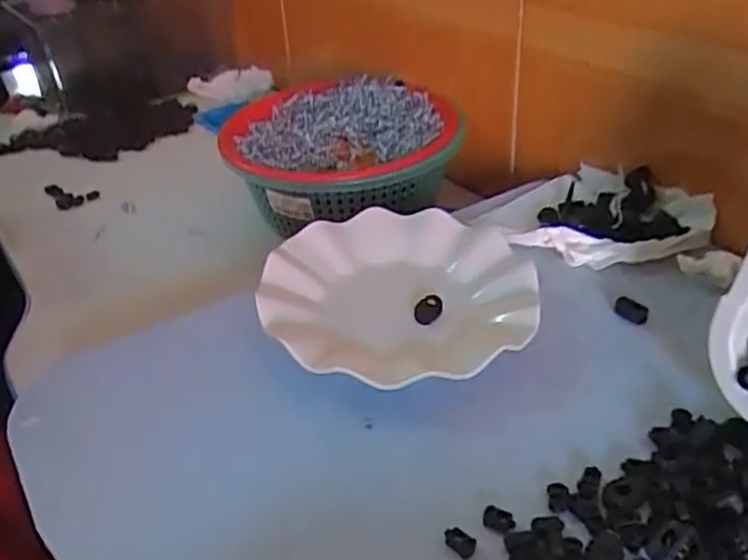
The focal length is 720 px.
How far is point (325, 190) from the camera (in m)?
0.675
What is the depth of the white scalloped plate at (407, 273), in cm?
48.3
